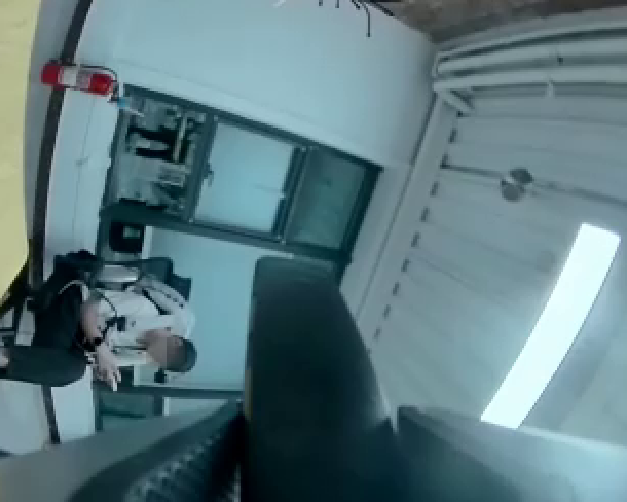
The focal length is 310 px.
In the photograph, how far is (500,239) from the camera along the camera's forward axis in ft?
6.36

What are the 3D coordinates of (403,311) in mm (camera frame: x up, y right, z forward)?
(-546, 816, 2684)

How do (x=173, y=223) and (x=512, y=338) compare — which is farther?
(x=173, y=223)

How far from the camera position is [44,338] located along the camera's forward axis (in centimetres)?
110.5

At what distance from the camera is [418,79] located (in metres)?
2.38

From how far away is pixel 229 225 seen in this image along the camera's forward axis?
2.60 m

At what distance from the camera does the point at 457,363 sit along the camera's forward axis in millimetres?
2042

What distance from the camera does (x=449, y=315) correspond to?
87.38 inches

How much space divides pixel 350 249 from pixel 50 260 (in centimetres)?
260.4

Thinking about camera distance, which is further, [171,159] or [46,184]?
[171,159]

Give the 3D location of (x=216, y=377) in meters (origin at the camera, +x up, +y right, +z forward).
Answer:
(-1.336, -1.022, 3.030)

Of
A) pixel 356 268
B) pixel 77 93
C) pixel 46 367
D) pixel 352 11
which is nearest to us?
pixel 46 367

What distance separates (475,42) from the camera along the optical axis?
1878 millimetres

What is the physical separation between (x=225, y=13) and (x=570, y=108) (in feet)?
7.65

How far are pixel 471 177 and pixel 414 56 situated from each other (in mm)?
1133

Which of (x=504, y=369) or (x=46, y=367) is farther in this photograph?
(x=504, y=369)

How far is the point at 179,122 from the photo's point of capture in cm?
217.0

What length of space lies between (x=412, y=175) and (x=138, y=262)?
2241mm

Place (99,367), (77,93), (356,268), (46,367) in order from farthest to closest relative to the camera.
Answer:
(356,268), (77,93), (99,367), (46,367)

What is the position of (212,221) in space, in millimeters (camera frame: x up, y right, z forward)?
(256, -851, 2531)

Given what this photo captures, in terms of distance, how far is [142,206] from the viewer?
227.4cm

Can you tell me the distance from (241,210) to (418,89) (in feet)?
6.07

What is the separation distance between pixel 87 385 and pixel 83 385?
0.123 feet
